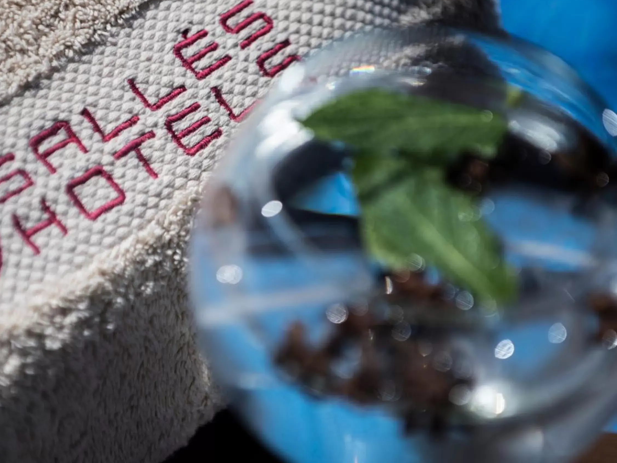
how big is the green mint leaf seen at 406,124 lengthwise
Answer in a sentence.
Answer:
I'd say 3.8 centimetres.
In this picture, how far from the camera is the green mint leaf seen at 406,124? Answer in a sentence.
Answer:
The camera is 21.1 centimetres from the green mint leaf seen at 406,124.
